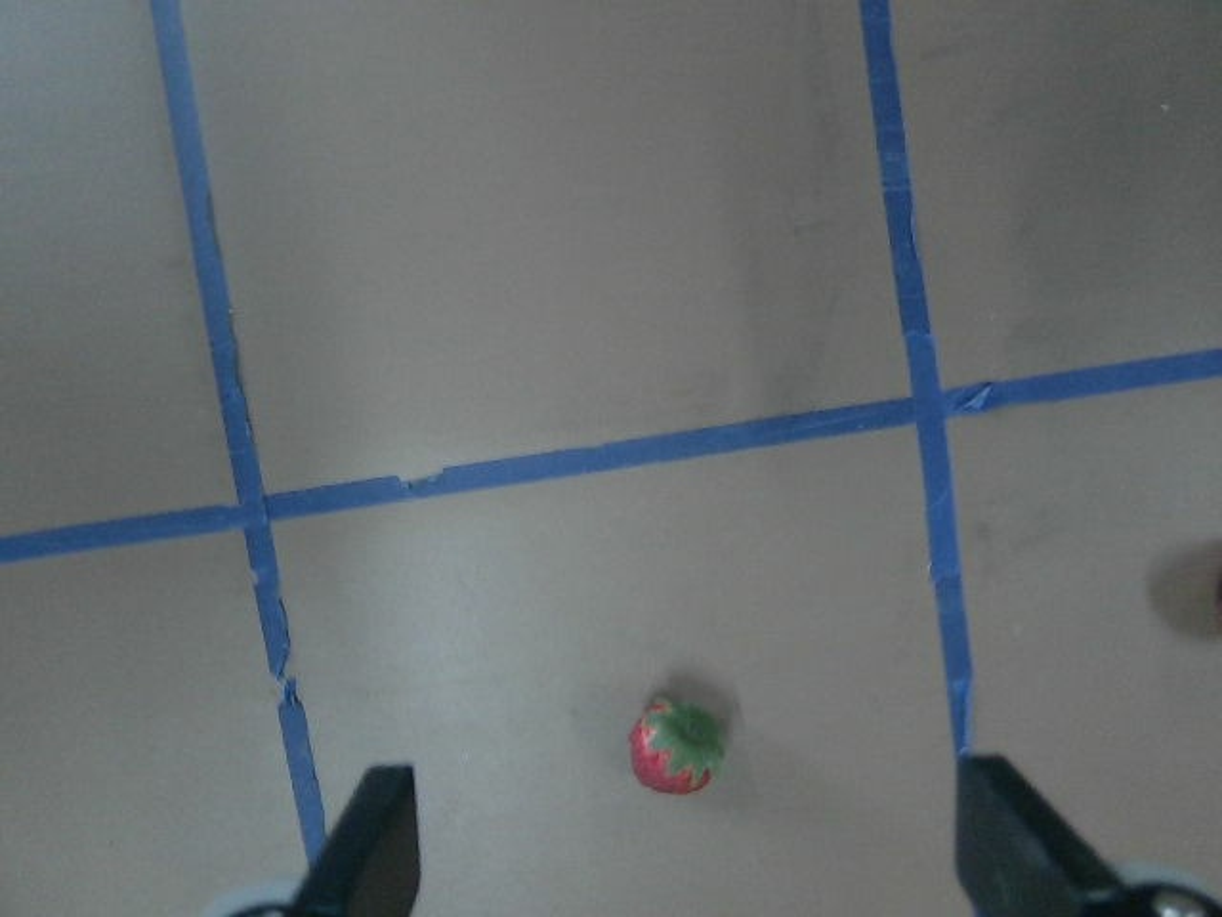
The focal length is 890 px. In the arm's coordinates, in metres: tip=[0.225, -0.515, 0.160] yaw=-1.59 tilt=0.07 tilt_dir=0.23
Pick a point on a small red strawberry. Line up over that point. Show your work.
Small red strawberry: at (676, 736)
Where the gripper would land: (660, 603)
Error right in the picture ≈ 0.004 m
Error up in the picture ≈ -0.042 m
Picture right, in the arm's axes = (cos(yaw), sin(yaw)) = (cos(-1.59), sin(-1.59)) = (-0.019, -1.000)
Picture up, in the arm's axes = (-sin(yaw), cos(yaw)) = (1.000, -0.019)
Move = error right × picture right + error up × picture up = 0.004 × (-0.019, -1.000) + (-0.042) × (1.000, -0.019) = (-0.042, -0.003) m
Goal = tip + move = (0.225, -0.515) + (-0.042, -0.003) = (0.183, -0.518) m
Distance to move = √((-0.042)² + (-0.003)²) = 0.042 m
Lined up already (within 0.02 m)? 0.042 ≥ 0.02, so no
